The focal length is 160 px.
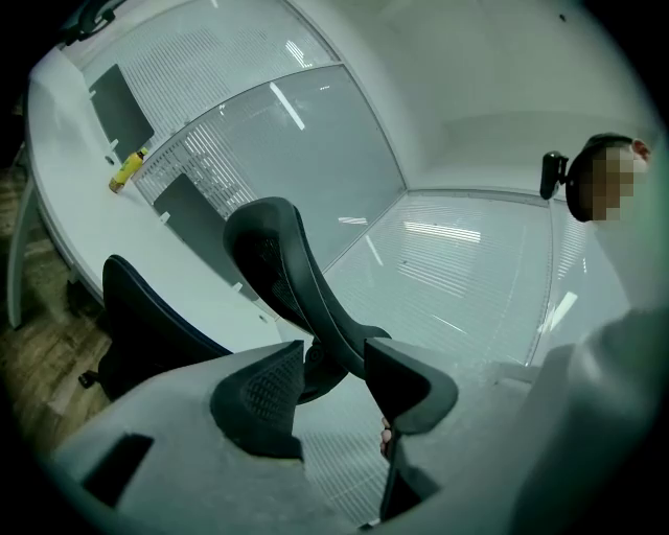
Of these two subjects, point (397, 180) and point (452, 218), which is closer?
point (452, 218)

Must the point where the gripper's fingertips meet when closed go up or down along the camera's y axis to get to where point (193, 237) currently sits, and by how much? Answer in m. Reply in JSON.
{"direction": "up", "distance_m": 0.202}

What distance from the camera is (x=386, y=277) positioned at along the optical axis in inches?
33.02

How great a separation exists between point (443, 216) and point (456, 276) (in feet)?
1.696

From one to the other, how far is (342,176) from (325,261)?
0.651m

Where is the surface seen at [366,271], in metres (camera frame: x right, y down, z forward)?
(0.191, 0.040, 0.958)

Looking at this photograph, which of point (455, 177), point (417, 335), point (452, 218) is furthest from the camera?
point (455, 177)

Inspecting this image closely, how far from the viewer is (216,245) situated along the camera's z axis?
76.4cm

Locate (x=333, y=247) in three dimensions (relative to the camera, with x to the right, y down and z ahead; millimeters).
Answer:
(-11, -134, 1186)

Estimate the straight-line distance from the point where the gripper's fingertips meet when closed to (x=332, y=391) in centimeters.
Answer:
63.7

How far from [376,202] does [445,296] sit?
986mm

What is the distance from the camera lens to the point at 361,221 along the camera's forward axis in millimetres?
1254

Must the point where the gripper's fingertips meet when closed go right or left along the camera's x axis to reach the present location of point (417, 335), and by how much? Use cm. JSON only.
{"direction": "right", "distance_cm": 31.3}

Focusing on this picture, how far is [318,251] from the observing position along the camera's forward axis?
1.128 meters

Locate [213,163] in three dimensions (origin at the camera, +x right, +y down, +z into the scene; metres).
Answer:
(-0.662, -0.553, 0.644)

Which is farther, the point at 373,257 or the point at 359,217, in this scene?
the point at 359,217

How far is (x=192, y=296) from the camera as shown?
1.621 ft

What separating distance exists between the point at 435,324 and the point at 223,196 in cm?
119.8

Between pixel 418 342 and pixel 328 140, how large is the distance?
1.286 meters

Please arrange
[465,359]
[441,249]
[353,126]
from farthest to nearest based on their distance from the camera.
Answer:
[353,126] → [441,249] → [465,359]

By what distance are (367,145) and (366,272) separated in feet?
3.385

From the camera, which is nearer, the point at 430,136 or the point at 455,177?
the point at 455,177

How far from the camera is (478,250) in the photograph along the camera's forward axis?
24.77 inches

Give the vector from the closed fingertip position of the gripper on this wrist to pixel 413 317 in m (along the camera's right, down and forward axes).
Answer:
(0.322, 0.169, 0.499)

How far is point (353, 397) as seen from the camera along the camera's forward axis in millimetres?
492

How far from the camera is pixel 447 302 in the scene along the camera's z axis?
0.565 metres

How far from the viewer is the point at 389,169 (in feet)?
4.172
